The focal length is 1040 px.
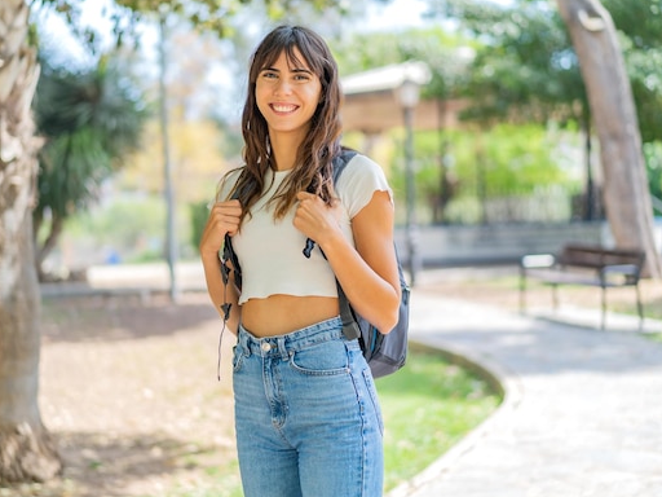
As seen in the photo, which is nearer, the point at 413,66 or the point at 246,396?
the point at 246,396

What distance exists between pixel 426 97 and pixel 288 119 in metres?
21.0

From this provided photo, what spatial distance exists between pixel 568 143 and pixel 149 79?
17225 mm

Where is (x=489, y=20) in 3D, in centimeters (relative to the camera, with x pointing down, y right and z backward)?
(-452, 314, -2059)

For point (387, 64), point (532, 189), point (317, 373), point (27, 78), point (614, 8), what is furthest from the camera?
point (387, 64)

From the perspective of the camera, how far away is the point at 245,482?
8.71 ft

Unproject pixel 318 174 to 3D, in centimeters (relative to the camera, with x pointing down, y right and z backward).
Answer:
(-19, -3, -258)

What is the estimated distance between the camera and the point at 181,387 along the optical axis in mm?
9396

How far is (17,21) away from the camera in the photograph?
555 cm

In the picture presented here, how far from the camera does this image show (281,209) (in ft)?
8.50

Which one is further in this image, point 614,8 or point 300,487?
point 614,8

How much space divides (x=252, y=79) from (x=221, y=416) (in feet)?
18.9

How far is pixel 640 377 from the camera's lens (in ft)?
27.1

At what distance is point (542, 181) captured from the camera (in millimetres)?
32595

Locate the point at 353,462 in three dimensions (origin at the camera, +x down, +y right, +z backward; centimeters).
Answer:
(52, 5, -250)

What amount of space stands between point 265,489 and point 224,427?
17.2ft

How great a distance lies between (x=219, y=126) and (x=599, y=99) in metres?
31.1

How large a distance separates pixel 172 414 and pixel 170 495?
2.47m

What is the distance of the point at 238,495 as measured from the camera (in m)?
5.74

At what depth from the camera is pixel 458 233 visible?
80.3 ft

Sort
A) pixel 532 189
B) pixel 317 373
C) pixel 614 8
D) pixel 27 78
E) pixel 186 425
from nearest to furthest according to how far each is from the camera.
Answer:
pixel 317 373 → pixel 27 78 → pixel 186 425 → pixel 614 8 → pixel 532 189

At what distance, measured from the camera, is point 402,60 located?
2384 centimetres

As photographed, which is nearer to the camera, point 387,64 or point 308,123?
point 308,123
